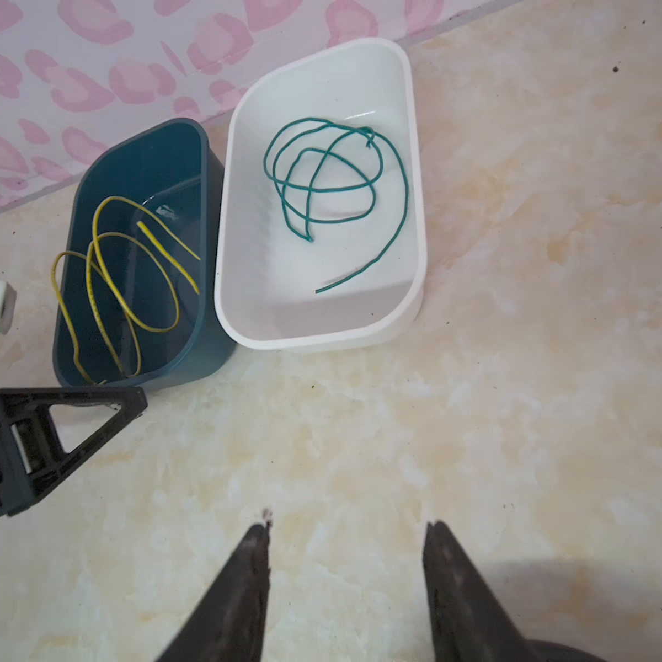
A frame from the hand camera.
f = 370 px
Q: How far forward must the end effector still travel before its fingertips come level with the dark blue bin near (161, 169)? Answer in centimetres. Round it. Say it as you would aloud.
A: thirty-nine centimetres
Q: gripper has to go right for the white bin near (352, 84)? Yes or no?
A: yes
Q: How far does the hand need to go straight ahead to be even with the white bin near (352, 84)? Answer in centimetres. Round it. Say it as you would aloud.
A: thirty-three centimetres
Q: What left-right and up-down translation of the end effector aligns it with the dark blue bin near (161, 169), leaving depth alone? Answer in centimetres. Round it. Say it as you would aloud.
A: twenty centimetres left, five centimetres up
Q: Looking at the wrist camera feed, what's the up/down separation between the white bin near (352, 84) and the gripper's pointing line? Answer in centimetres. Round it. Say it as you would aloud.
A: thirteen centimetres up
